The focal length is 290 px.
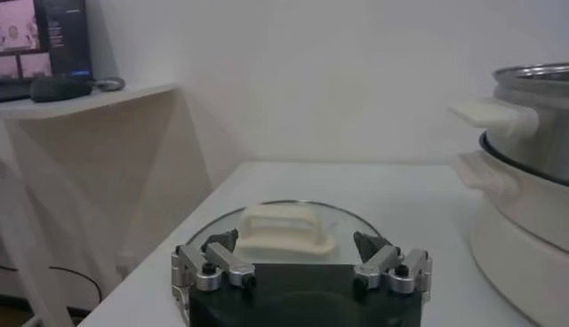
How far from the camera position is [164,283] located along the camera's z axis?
35.5 cm

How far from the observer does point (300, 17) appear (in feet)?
1.969

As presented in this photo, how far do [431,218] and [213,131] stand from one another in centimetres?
52.1

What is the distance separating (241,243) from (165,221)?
581 mm

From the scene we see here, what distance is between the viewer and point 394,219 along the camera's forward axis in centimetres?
44.8

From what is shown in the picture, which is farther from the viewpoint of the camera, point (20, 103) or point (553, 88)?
point (20, 103)

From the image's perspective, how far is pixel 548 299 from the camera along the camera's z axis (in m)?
0.245

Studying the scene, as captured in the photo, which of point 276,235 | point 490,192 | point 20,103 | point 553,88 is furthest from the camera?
point 20,103

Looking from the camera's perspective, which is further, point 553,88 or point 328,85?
point 328,85

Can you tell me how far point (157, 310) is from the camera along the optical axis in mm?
319

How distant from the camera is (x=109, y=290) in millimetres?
1050

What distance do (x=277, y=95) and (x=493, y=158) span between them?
1.554 feet

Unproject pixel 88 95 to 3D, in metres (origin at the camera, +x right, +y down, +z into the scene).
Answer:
(-0.359, -0.133, 0.533)

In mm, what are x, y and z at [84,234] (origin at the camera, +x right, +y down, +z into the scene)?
(-672, 221, 978)

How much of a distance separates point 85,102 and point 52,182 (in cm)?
63.0

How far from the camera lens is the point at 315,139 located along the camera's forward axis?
0.681m

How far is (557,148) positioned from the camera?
0.216 metres

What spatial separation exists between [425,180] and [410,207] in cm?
11.5

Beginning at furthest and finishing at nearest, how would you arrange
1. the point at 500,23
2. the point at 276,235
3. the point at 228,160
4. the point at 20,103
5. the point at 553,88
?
the point at 228,160 > the point at 500,23 > the point at 20,103 > the point at 276,235 > the point at 553,88

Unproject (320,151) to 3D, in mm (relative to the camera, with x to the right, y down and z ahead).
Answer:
(84, -39, 686)

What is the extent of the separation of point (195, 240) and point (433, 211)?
371 millimetres

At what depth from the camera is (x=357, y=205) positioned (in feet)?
1.624

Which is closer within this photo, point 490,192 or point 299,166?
point 490,192
